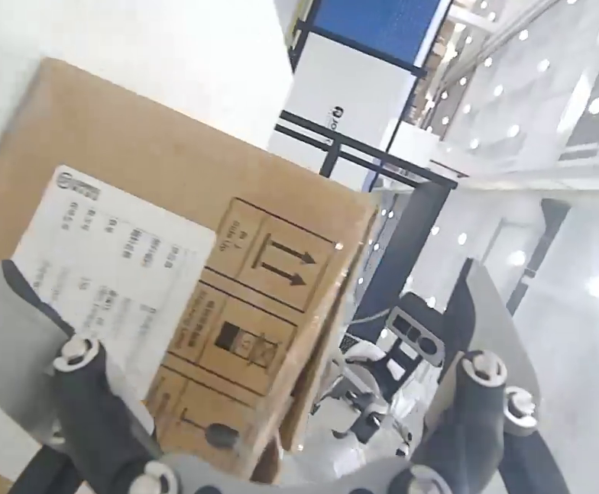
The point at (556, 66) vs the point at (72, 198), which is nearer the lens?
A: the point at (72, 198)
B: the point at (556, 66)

A: the point at (72, 198)

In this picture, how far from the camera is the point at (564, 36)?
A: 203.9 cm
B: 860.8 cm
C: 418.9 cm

C: 418.9 cm

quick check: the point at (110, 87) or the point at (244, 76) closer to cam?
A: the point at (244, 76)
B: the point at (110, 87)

B: the point at (110, 87)

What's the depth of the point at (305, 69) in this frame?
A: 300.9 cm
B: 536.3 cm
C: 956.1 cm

A: 300.9 cm

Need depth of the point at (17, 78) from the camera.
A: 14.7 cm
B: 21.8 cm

A: 14.7 cm

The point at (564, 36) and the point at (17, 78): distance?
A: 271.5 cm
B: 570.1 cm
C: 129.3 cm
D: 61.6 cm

B: 570.1 cm

